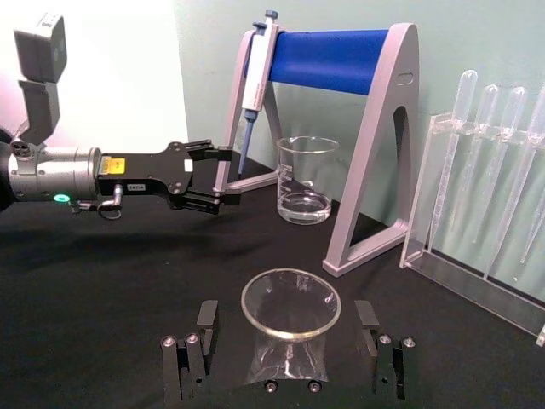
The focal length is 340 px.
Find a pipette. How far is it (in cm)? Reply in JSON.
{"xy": [468, 80], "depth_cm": 31.8}
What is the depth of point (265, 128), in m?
0.716
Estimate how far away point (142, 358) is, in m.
0.293
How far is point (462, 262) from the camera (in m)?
0.426
